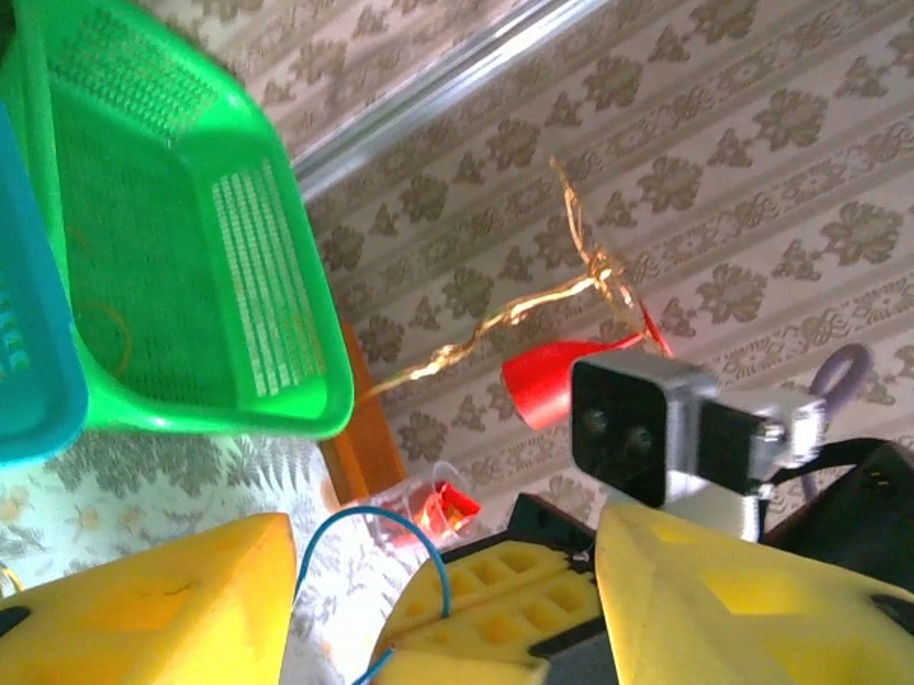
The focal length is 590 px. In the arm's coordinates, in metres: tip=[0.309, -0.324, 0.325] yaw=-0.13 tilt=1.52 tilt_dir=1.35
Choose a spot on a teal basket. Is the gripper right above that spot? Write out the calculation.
Teal basket: at (14, 375)
Going straight down, the gripper lands: left of the picture
Offset right in the picture ≈ -0.041 m (as if seen from straight overhead; perspective puts the point's pixel right of the landing spot)
Offset up in the picture ≈ 0.160 m
Picture right, in the arm's axes = (cos(yaw), sin(yaw)) = (cos(-0.13), sin(-0.13)) = (0.992, -0.130)
Picture up, in the arm's axes = (-sin(yaw), cos(yaw)) = (0.130, 0.992)
Move = offset right × picture right + offset up × picture up = -0.041 × (0.992, -0.130) + 0.160 × (0.130, 0.992) = (-0.020, 0.164) m
New position = tip + move = (0.309, -0.324) + (-0.020, 0.164) = (0.289, -0.160) m
Distance to move = √((-0.020)² + 0.164²) = 0.165 m
Lined up (within 0.02 m)? 0.165 ≥ 0.02, so no
